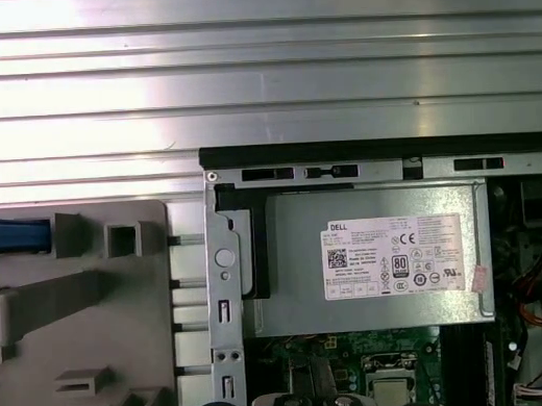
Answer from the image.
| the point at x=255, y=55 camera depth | 39.1 cm |
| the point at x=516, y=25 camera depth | 38.9 cm |
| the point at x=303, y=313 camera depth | 22.0 cm |
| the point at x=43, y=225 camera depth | 33.4 cm |
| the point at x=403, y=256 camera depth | 22.1 cm |
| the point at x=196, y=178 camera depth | 38.5 cm |
